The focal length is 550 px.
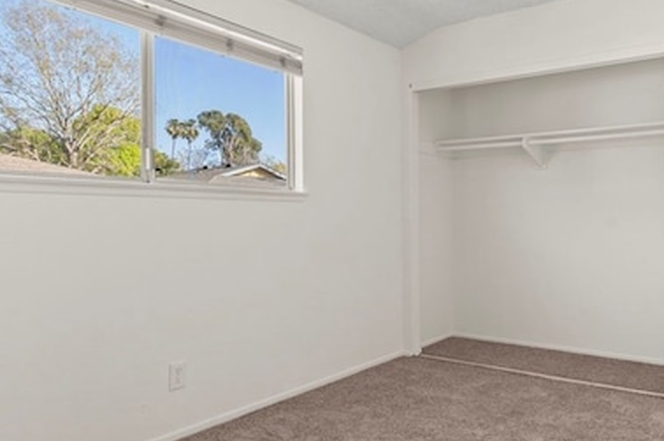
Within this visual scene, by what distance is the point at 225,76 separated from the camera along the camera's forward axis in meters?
3.19

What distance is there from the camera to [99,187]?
259 centimetres

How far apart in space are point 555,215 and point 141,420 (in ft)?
10.3

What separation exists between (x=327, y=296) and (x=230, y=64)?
1545 mm

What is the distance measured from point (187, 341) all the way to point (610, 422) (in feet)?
7.24

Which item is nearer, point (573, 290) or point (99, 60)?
point (99, 60)

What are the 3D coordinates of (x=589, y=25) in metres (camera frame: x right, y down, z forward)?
(1.62, -1.23, 3.22)

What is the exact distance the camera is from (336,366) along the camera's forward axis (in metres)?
3.71

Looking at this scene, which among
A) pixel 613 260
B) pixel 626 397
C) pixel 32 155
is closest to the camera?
pixel 32 155

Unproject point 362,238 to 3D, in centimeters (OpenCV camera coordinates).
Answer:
(24, 13, 393)

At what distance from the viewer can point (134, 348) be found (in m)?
2.70

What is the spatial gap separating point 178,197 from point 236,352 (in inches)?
35.6

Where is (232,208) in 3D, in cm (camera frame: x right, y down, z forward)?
(-52, -7, 311)

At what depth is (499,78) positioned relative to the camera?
12.1 feet

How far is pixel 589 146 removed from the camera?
3935 millimetres

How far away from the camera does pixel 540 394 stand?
10.3 ft

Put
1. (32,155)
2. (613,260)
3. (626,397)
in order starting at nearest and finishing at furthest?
(32,155) → (626,397) → (613,260)

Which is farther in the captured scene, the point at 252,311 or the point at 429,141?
the point at 429,141

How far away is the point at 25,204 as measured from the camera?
238 cm

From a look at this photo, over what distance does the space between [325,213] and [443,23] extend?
164cm

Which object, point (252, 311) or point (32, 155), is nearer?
point (32, 155)

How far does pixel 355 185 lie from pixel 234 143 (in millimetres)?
981

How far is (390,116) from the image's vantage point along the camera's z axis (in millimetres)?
4166
